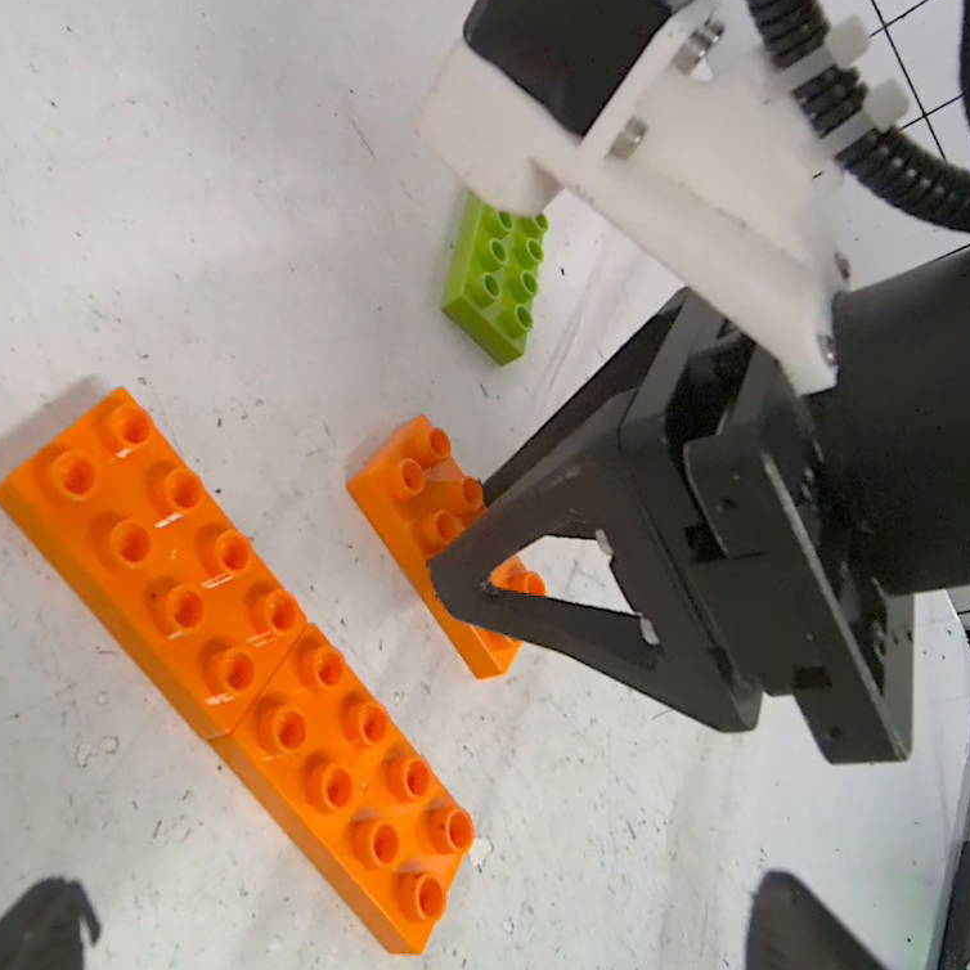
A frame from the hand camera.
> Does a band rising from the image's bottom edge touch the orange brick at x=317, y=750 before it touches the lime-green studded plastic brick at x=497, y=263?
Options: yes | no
yes
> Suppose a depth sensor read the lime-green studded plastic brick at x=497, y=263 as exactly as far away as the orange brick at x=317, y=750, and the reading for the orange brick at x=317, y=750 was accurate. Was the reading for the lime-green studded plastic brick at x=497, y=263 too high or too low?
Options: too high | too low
too low
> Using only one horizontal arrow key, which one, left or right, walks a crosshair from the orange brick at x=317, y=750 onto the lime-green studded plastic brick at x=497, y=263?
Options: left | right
right
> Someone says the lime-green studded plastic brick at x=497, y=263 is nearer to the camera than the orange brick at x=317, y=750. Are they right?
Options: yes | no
no
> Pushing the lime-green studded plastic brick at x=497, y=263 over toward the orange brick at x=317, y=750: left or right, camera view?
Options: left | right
left
